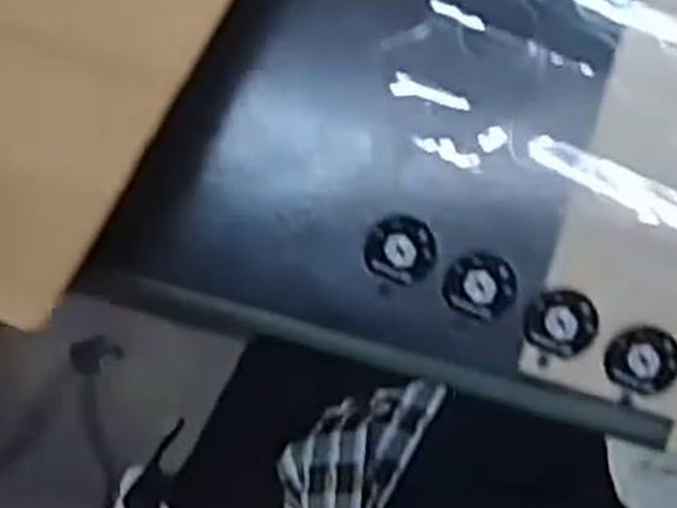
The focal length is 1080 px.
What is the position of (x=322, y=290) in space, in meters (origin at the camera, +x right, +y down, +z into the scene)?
(-0.006, 0.012, 0.369)

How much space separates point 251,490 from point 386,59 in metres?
0.256

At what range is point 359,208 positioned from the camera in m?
0.366

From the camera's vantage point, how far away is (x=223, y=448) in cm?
54.0

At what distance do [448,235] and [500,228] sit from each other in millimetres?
17

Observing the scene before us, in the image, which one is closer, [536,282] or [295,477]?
[536,282]

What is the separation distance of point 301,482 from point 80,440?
0.793 metres

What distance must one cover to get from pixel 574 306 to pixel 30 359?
0.902 meters

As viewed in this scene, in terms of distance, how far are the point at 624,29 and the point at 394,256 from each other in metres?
0.105

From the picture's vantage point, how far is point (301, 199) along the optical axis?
0.369m

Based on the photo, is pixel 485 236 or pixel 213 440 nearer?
pixel 485 236

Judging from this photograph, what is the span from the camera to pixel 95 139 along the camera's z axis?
343 millimetres

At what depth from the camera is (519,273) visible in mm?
358

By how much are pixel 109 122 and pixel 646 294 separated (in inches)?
7.17

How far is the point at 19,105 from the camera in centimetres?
33.0

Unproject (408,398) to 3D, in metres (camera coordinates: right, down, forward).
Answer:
(0.031, 0.064, 0.477)

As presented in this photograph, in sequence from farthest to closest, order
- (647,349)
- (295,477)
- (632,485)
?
(632,485) > (295,477) > (647,349)

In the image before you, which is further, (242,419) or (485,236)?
(242,419)

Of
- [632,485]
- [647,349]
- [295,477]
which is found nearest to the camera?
[647,349]

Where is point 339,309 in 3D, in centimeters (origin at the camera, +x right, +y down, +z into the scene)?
(0.0, 1.9, 36.8)

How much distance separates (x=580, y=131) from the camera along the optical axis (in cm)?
35.9

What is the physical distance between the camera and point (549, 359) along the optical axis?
0.359 m

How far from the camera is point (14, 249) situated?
33.0 cm
